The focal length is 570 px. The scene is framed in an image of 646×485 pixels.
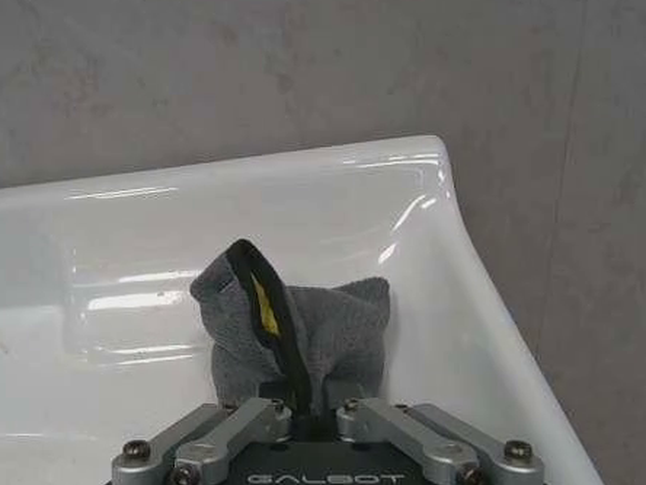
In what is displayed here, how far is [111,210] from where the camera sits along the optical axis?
1.019 ft

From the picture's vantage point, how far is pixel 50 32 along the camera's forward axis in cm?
28.5

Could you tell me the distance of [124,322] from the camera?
0.298 metres

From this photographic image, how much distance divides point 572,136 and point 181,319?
0.246 meters

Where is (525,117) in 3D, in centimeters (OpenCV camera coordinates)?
(11.4, -7.1, 33.3)

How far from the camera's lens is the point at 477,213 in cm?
36.2

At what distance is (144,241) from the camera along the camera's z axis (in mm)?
310

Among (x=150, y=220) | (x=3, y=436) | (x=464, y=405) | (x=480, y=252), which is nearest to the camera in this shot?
(x=464, y=405)

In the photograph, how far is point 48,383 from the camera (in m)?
0.282

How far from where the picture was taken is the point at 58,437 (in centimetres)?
25.5

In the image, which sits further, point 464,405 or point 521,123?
point 521,123

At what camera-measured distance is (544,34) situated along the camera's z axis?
0.311 metres

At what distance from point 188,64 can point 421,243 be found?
6.07 inches

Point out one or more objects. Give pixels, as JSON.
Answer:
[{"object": "towel", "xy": [300, 329]}]

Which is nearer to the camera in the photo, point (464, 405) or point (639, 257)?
point (464, 405)

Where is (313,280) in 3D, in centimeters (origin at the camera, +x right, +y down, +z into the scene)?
(-0.5, 2.0, 30.2)

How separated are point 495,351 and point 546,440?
44 mm

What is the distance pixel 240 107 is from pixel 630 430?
1.347 feet
